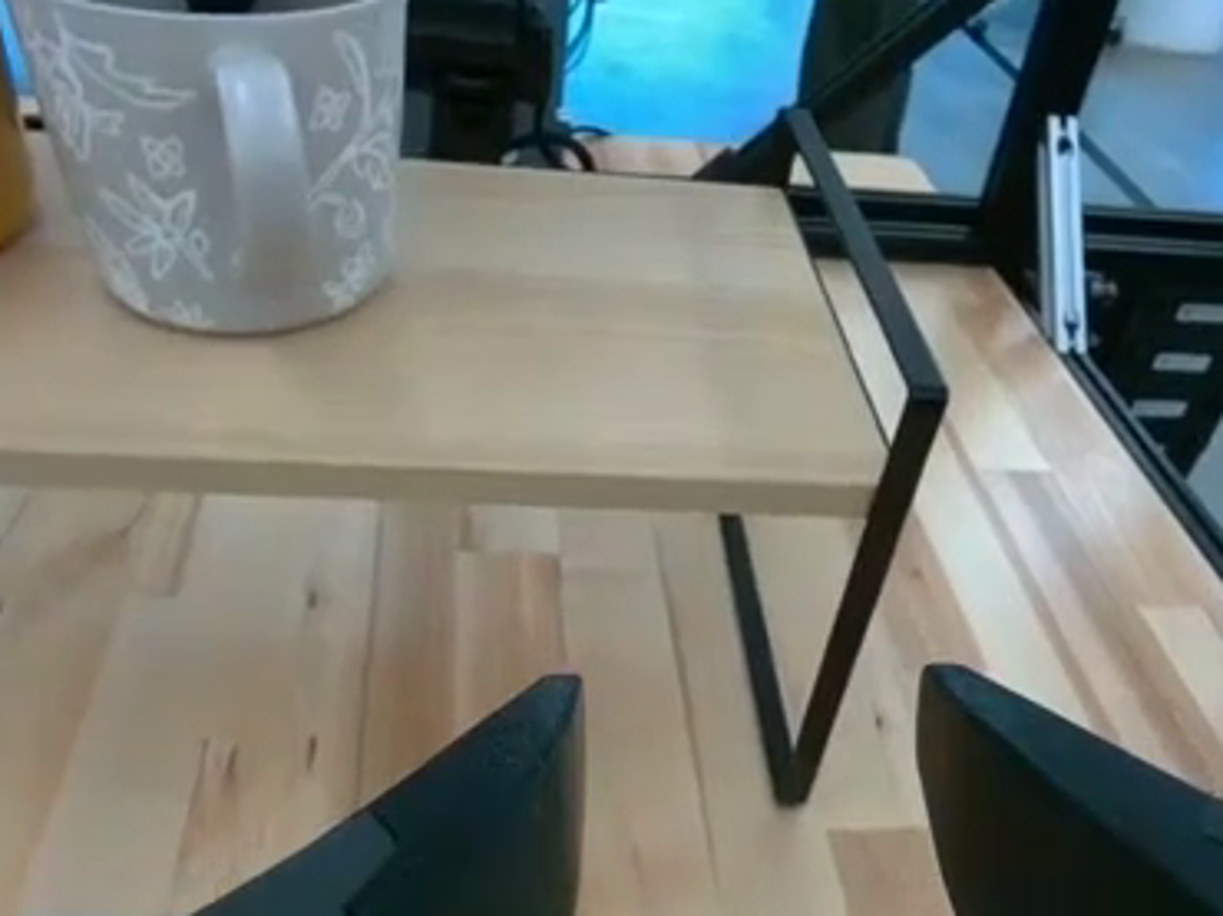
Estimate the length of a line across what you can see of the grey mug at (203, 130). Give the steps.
Real span ~ 9.1 cm
Edges: (44, 130), (401, 130)
Apparent span = 401 - 44 = 357 px
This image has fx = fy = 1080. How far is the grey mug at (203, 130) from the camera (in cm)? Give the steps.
Distance from the camera = focal length * real span / apparent span = 1080 * 9.1 / 357 = 27.5 cm
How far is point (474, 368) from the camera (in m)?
0.313
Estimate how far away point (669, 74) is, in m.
3.246
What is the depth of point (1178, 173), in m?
3.264
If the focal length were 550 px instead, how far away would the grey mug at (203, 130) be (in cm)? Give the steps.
Distance from the camera = focal length * real span / apparent span = 550 * 9.1 / 357 = 14.0 cm
